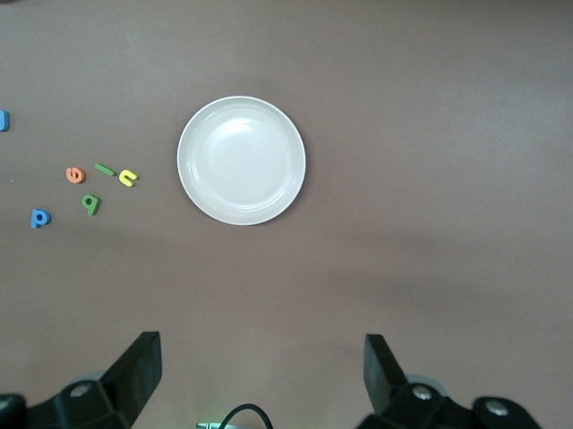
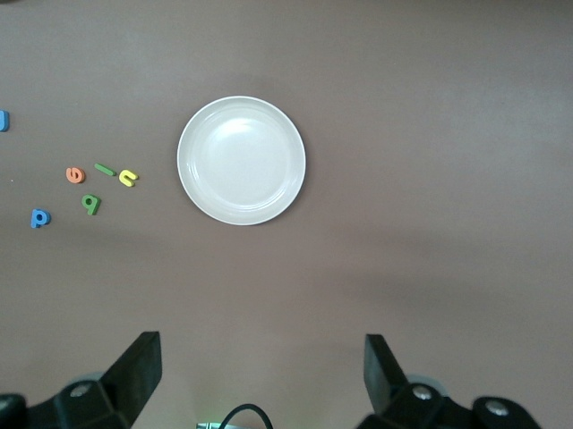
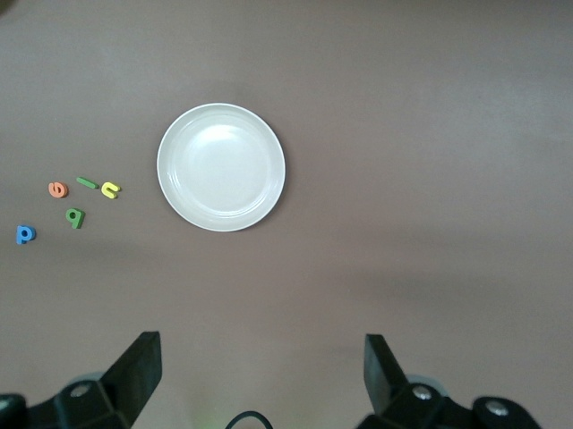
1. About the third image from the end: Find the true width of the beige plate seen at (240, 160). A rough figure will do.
Something like 203 mm.
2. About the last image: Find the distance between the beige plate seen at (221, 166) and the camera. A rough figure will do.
Approximately 555 mm.
